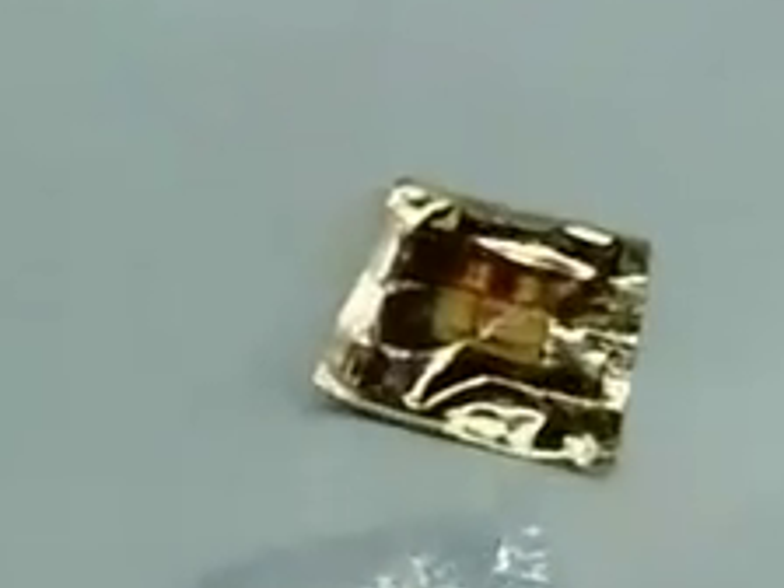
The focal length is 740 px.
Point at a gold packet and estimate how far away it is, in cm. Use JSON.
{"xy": [484, 330], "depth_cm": 15.6}
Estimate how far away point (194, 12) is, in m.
0.225
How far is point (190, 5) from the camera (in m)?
0.228
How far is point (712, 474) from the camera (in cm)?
13.8
